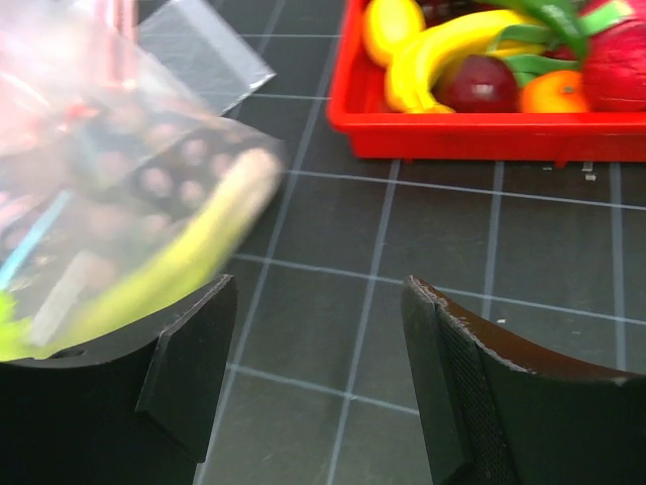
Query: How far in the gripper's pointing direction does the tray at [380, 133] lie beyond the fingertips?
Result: approx. 0.236 m
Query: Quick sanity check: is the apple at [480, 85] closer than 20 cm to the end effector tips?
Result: nope
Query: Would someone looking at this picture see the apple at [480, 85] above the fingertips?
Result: yep
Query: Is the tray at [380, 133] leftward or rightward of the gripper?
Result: right
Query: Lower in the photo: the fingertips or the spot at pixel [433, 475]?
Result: the spot at pixel [433, 475]
